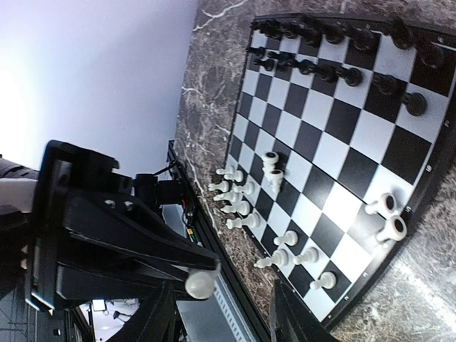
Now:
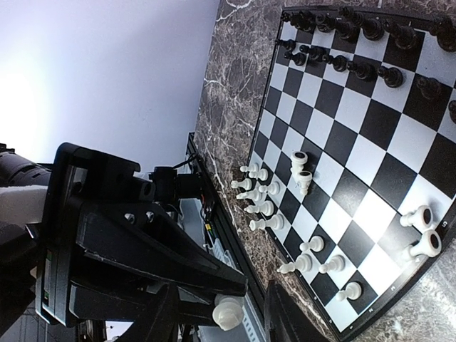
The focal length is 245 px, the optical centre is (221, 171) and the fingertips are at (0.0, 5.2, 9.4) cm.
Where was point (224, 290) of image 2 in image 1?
[196, 264]
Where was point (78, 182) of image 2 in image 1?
[63, 174]
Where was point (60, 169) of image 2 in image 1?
[47, 162]
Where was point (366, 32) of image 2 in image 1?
[328, 36]
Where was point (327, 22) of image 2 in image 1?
[291, 29]
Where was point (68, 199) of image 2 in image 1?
[55, 189]
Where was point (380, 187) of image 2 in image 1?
[345, 179]
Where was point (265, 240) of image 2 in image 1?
[244, 240]
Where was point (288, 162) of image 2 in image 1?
[261, 162]
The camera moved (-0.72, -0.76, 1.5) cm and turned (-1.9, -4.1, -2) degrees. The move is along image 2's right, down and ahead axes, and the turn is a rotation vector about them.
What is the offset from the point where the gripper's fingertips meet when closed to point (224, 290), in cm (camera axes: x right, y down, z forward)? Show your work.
In image 1: (196, 264)
Lens distortion: too large to triangulate
Depth: about 9.9 cm
Right of the camera: about 0.1 cm
Down from the camera: about 5.2 cm
From the fingertips = (right, down, depth) - fingertips = (0.1, 5.2, 9.9) - (0.0, 5.2, 9.4) = (0.1, 0.0, 0.5) cm
Between the fingers? yes
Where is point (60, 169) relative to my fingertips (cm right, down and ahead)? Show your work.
In image 1: (47, 162)
Lens distortion: too large to triangulate
Depth: about 9.8 cm
Right of the camera: about -7.6 cm
Down from the camera: about -0.1 cm
From the fingertips = (right, down, depth) - fingertips = (-7.6, -0.1, 9.8) - (0.0, 5.2, 9.4) = (-7.6, -5.3, 0.4) cm
Between the fingers? no
